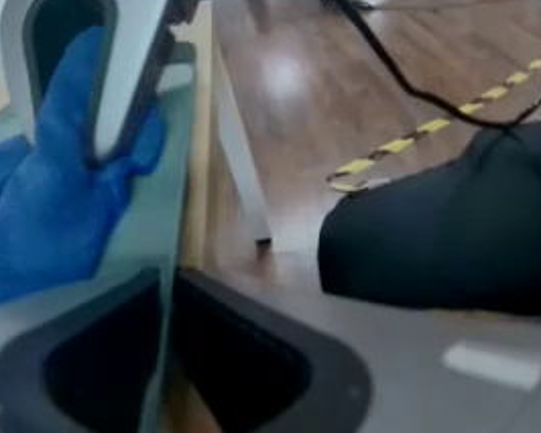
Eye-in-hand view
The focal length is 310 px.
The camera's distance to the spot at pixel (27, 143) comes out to 0.115 m.
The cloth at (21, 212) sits 0.092 m from the camera.
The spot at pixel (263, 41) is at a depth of 1.749 m.
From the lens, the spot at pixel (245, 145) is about 0.719 m away.
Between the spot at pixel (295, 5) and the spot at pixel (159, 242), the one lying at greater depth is the spot at pixel (295, 5).
